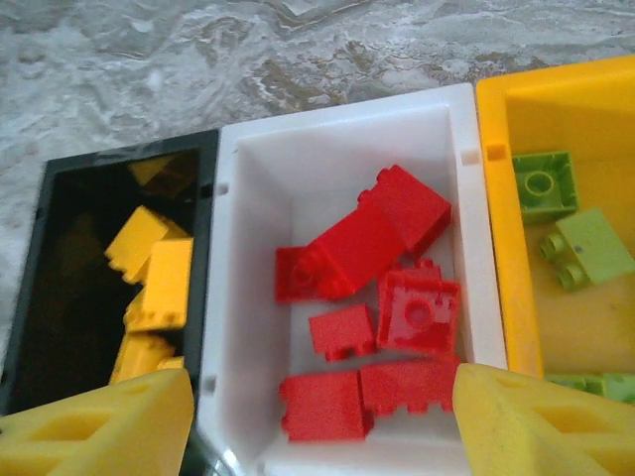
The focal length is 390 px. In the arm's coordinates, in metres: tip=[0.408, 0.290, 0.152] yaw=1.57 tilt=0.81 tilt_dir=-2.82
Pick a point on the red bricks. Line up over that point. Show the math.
Red bricks: pixel (362, 238)
Going straight down, the gripper lands at: (390, 373)
Gap right in the picture: about -0.006 m
Gap up in the picture: about 0.063 m
Picture right, in the arm's axes = (cos(yaw), sin(yaw)) = (cos(1.57), sin(1.57)) = (0.001, 1.000)
Picture up, in the arm's axes = (-sin(yaw), cos(yaw)) = (-1.000, 0.001)
Move = gap right * picture right + gap up * picture up = -0.006 * (0.001, 1.000) + 0.063 * (-1.000, 0.001) = (-0.063, -0.006) m
Target = tip + move = (0.408, 0.290) + (-0.063, -0.006) = (0.345, 0.284) m
Distance to move = sqrt((-0.063)^2 + (-0.006)^2) = 0.063 m
Lined up before moving (within 0.02 m)? 0.063 >= 0.02, so no
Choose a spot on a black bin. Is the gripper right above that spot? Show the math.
Black bin: pixel (30, 297)
Going straight down, the gripper lands at: (390, 373)
Gap right in the picture: about -0.184 m
Gap up in the picture: about 0.041 m
Picture right, in the arm's axes = (cos(yaw), sin(yaw)) = (cos(1.57), sin(1.57)) = (0.001, 1.000)
Picture up, in the arm's axes = (-sin(yaw), cos(yaw)) = (-1.000, 0.001)
Move = gap right * picture right + gap up * picture up = -0.184 * (0.001, 1.000) + 0.041 * (-1.000, 0.001) = (-0.041, -0.184) m
Target = tip + move = (0.408, 0.290) + (-0.041, -0.184) = (0.367, 0.106) m
Distance to move = sqrt((-0.041)^2 + (-0.184)^2) = 0.189 m
Lined up (within 0.02 m)? 0.189 >= 0.02, so no
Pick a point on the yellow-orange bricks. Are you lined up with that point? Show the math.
Yellow-orange bricks: pixel (153, 268)
Going straight down, the gripper lands at: (390, 373)
Gap right in the picture: about -0.114 m
Gap up in the picture: about 0.054 m
Picture right, in the arm's axes = (cos(yaw), sin(yaw)) = (cos(1.57), sin(1.57)) = (0.001, 1.000)
Picture up, in the arm's axes = (-sin(yaw), cos(yaw)) = (-1.000, 0.001)
Move = gap right * picture right + gap up * picture up = -0.114 * (0.001, 1.000) + 0.054 * (-1.000, 0.001) = (-0.054, -0.114) m
Target = tip + move = (0.408, 0.290) + (-0.054, -0.114) = (0.354, 0.176) m
Distance to move = sqrt((-0.054)^2 + (-0.114)^2) = 0.126 m
Lined up (within 0.02 m)? 0.126 >= 0.02, so no
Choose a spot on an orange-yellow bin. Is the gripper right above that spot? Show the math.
Orange-yellow bin: pixel (501, 248)
Going straight down, the gripper lands at: (390, 373)
Gap right in the picture: about 0.051 m
Gap up in the picture: about 0.044 m
Picture right, in the arm's axes = (cos(yaw), sin(yaw)) = (cos(1.57), sin(1.57)) = (0.001, 1.000)
Picture up, in the arm's axes = (-sin(yaw), cos(yaw)) = (-1.000, 0.001)
Move = gap right * picture right + gap up * picture up = 0.051 * (0.001, 1.000) + 0.044 * (-1.000, 0.001) = (-0.044, 0.051) m
Target = tip + move = (0.408, 0.290) + (-0.044, 0.051) = (0.364, 0.341) m
Distance to move = sqrt((-0.044)^2 + 0.051^2) = 0.067 m
Lined up (within 0.02 m)? 0.067 >= 0.02, so no
